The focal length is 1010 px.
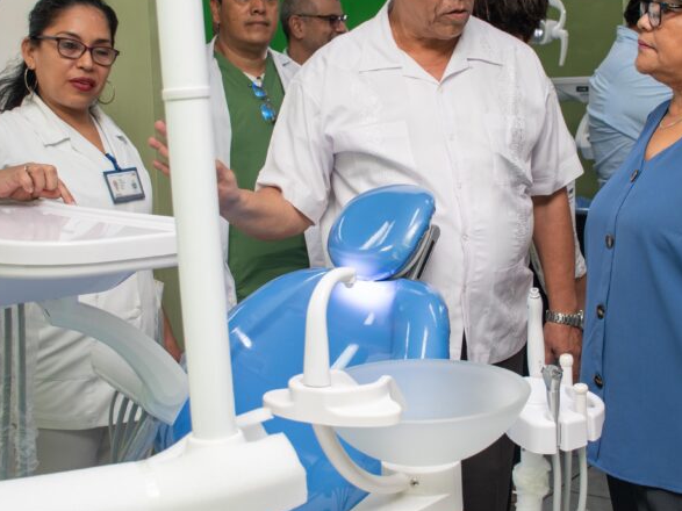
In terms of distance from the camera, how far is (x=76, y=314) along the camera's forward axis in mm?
1047

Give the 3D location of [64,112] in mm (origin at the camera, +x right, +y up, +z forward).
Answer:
(-600, 312, 2219)

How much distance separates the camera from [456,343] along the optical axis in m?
1.90

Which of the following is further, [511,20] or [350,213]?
[511,20]

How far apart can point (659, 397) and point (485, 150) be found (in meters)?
0.66

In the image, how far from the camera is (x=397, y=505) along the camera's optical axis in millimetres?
868

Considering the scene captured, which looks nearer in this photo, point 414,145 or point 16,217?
point 16,217

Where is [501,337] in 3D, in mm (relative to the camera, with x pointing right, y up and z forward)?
(319, -163, 1992)

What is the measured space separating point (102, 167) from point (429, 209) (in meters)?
1.06

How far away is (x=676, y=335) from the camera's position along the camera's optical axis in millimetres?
1438

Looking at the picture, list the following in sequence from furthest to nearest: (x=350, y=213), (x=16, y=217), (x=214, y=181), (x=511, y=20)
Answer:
(x=511, y=20), (x=350, y=213), (x=16, y=217), (x=214, y=181)

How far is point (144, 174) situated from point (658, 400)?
128 cm

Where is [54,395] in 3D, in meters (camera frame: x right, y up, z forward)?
(-0.59, -0.29, 2.12)

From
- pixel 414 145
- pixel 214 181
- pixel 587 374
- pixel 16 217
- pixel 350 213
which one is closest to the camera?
pixel 214 181

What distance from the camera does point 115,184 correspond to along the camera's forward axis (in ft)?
7.16

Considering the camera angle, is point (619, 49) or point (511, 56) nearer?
point (511, 56)

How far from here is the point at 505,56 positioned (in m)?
2.05

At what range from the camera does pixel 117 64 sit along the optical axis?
9.72 ft

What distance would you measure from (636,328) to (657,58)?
40cm

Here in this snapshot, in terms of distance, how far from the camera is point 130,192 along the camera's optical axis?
2217 millimetres

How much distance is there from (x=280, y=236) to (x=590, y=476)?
196 cm

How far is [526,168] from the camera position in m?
2.02

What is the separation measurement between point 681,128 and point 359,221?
53 centimetres
